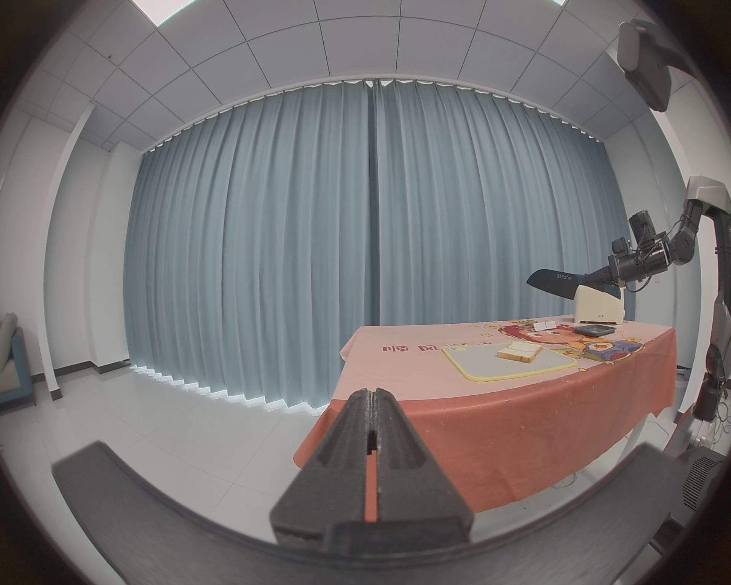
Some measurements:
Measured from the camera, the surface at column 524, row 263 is 124.6 cm away.
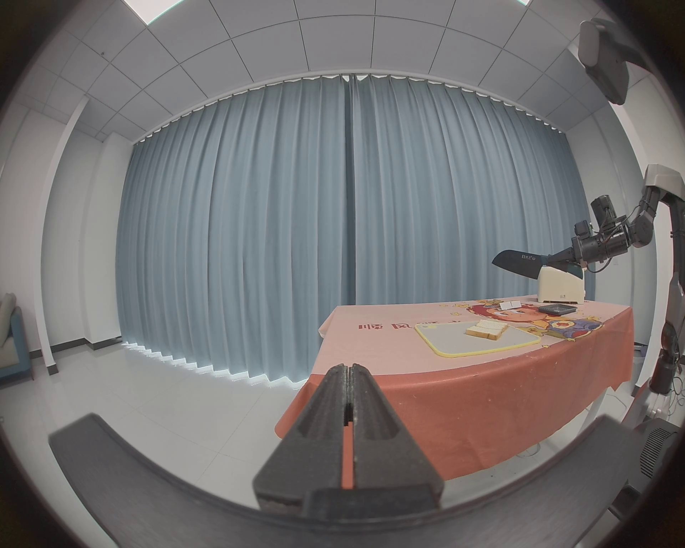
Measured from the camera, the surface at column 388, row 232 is 128.5 cm away.
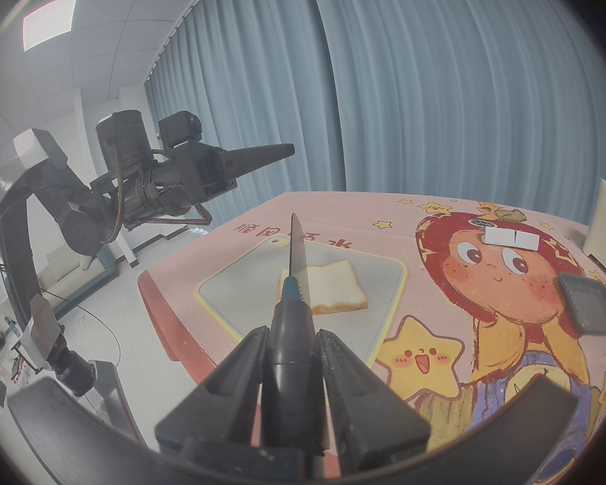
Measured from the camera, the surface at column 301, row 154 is 111.1 cm away.
